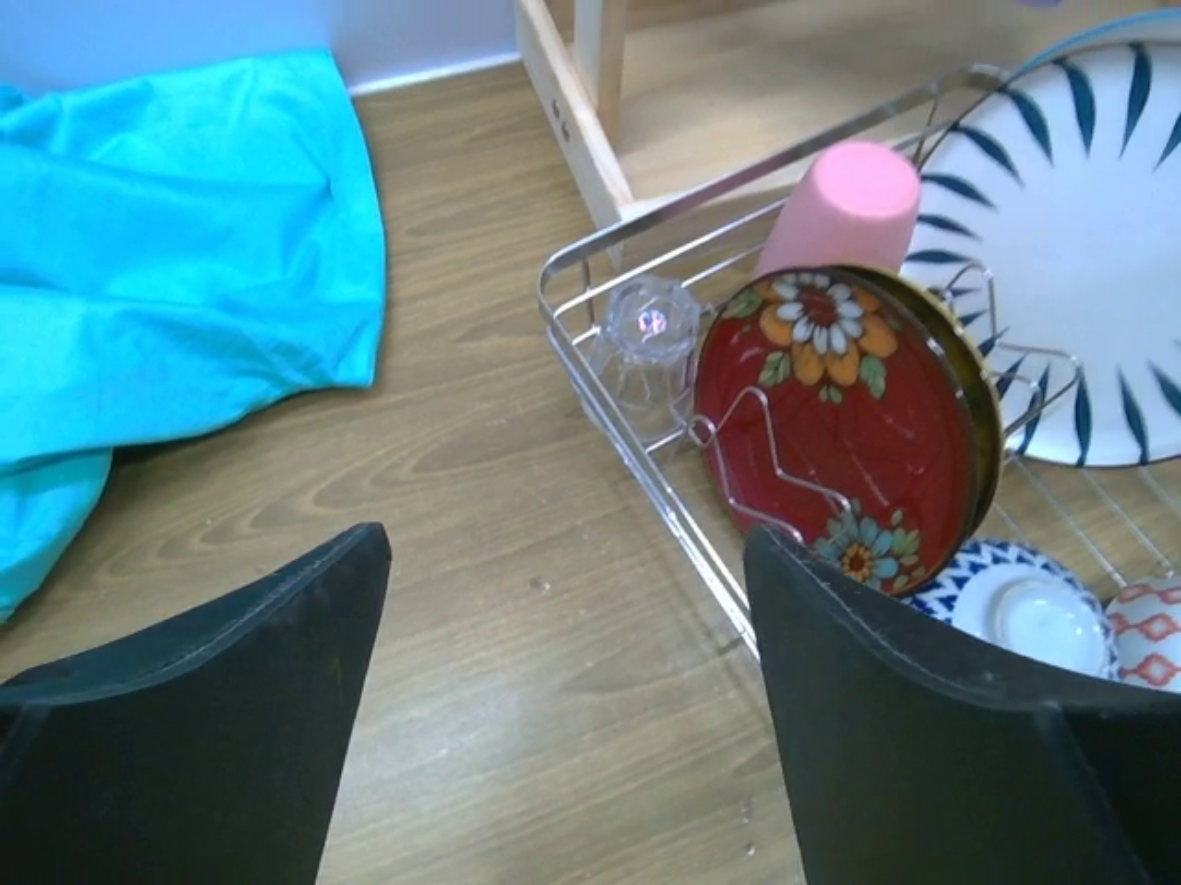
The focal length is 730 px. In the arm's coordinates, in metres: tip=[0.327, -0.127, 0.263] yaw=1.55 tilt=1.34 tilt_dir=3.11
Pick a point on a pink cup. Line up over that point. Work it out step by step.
Pink cup: at (851, 212)
Where the gripper would land: (565, 702)
Error right in the image ≈ 0.130 m
Error up in the image ≈ 0.197 m
Image right, in the arm's axes = (cos(yaw), sin(yaw)) = (cos(1.55), sin(1.55)) = (0.021, 1.000)
Image up, in the arm's axes = (-sin(yaw), cos(yaw)) = (-1.000, 0.021)
Move = error right × image right + error up × image up = 0.130 × (0.021, 1.000) + 0.197 × (-1.000, 0.021) = (-0.194, 0.134) m
New position = tip + move = (0.327, -0.127) + (-0.194, 0.134) = (0.133, 0.007) m
Distance to move = √((-0.194)² + 0.134²) = 0.236 m
Lined up already (within 0.02 m)? 0.236 ≥ 0.02, so no
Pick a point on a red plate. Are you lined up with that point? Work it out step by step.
Red plate: at (871, 419)
Where the gripper would land: (565, 702)
Error right in the image ≈ 0.133 m
Error up in the image ≈ 0.104 m
Image right, in the arm's axes = (cos(yaw), sin(yaw)) = (cos(1.55), sin(1.55)) = (0.021, 1.000)
Image up, in the arm's axes = (-sin(yaw), cos(yaw)) = (-1.000, 0.021)
Move = error right × image right + error up × image up = 0.133 × (0.021, 1.000) + 0.104 × (-1.000, 0.021) = (-0.101, 0.135) m
New position = tip + move = (0.327, -0.127) + (-0.101, 0.135) = (0.226, 0.008) m
Distance to move = √((-0.101)² + 0.135²) = 0.169 m
Lined up (within 0.02 m)? 0.169 ≥ 0.02, so no
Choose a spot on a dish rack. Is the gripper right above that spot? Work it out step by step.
Dish rack: at (1104, 520)
Where the gripper would land: (565, 702)
Error right in the image ≈ 0.313 m
Error up in the image ≈ 0.100 m
Image right, in the arm's axes = (cos(yaw), sin(yaw)) = (cos(1.55), sin(1.55)) = (0.021, 1.000)
Image up, in the arm's axes = (-sin(yaw), cos(yaw)) = (-1.000, 0.021)
Move = error right × image right + error up × image up = 0.313 × (0.021, 1.000) + 0.100 × (-1.000, 0.021) = (-0.093, 0.315) m
New position = tip + move = (0.327, -0.127) + (-0.093, 0.315) = (0.234, 0.188) m
Distance to move = √((-0.093)² + 0.315²) = 0.328 m
Lined up (within 0.02 m)? 0.328 ≥ 0.02, so no
